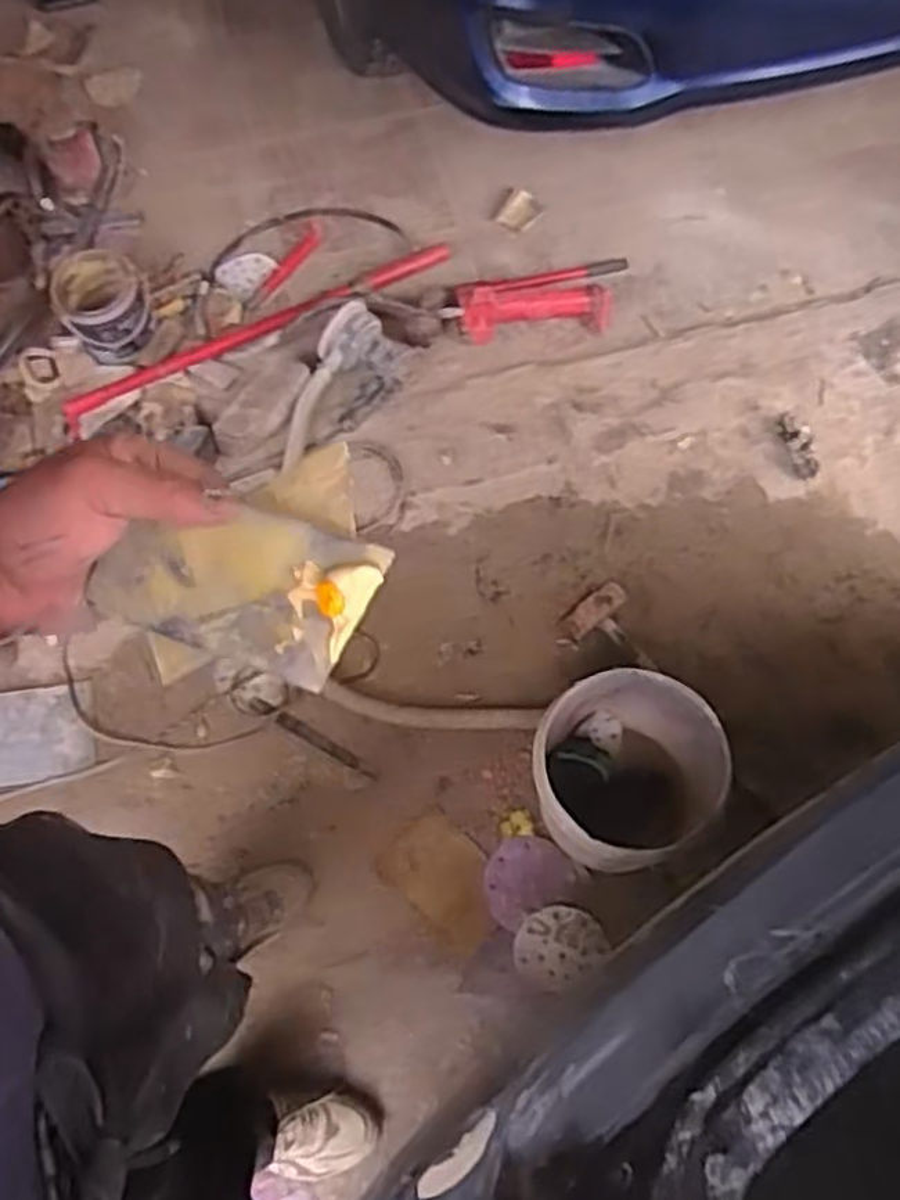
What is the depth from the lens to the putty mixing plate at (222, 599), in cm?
43.6
